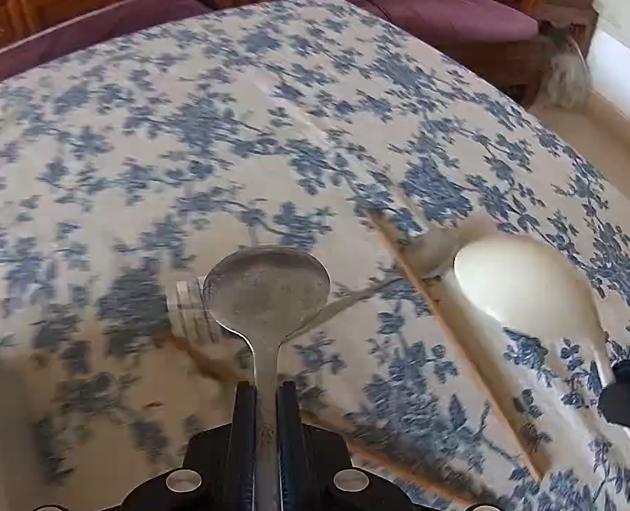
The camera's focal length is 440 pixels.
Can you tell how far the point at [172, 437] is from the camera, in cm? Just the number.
20.1

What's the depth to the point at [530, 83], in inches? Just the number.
44.1

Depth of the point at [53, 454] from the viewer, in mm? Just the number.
186

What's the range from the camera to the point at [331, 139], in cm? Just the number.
36.3

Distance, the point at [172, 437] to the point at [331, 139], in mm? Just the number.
265

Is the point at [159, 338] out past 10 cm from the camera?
yes

